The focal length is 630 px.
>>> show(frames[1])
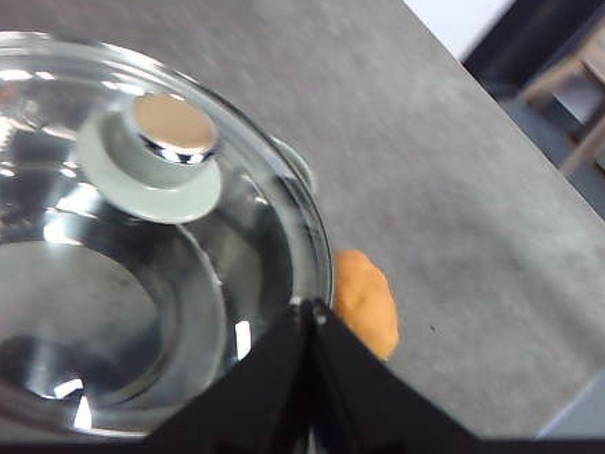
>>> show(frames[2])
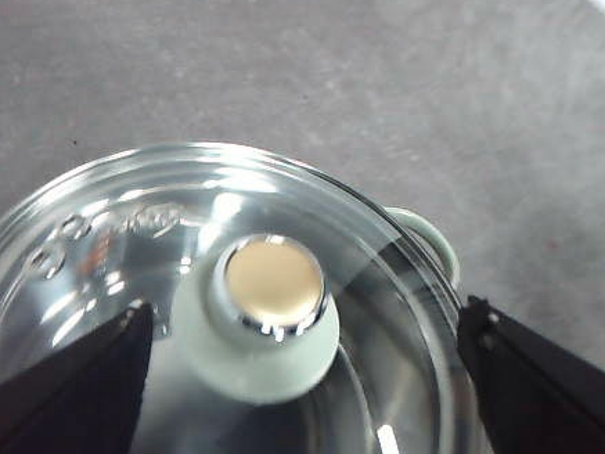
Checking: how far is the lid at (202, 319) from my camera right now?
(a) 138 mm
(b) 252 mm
b
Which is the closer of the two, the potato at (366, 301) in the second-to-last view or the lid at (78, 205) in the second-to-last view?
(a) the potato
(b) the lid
b
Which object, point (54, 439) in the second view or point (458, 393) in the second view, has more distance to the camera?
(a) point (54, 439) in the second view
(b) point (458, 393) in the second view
b
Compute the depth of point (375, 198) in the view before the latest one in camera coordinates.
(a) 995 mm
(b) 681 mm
b
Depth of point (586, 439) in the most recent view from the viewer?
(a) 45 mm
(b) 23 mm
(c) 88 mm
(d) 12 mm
c
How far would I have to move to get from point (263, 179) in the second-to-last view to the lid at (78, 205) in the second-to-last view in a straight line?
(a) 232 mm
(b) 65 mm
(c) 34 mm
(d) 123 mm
d
